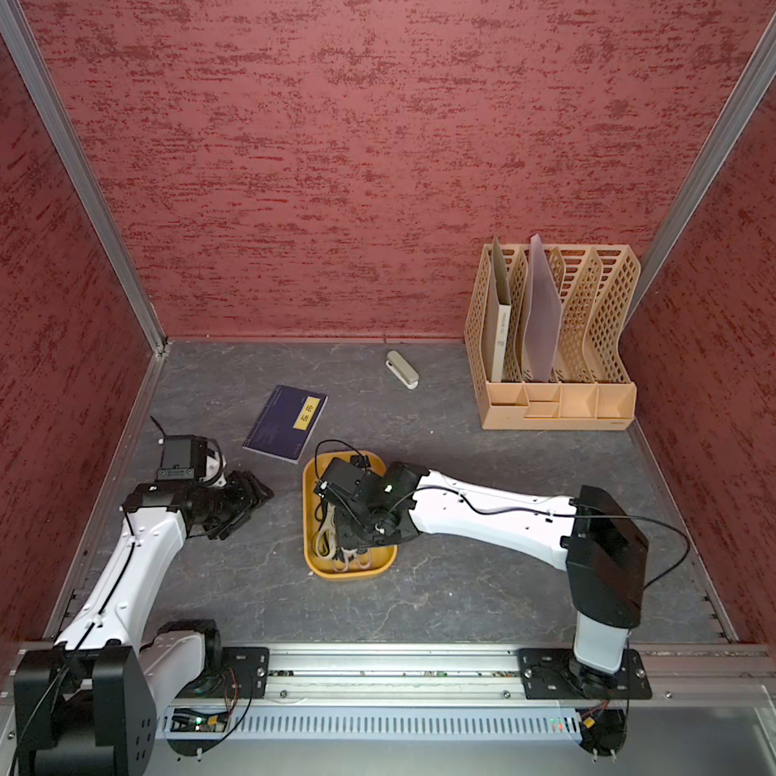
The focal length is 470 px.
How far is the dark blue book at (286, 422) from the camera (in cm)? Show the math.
Opposite edges: (269, 457), (303, 388)
Real size ~ 18.5 cm
Size in the image = sqrt((303 - 269)**2 + (457 - 388)**2) = 77 px
Distance = focal length * real size / size in the image = 470 * 18.5 / 77 = 112.9 cm
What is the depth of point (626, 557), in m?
0.493
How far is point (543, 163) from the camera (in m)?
0.907
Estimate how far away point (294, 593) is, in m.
0.841
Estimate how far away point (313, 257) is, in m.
1.073
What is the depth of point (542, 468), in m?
1.007
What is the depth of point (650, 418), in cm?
109.9
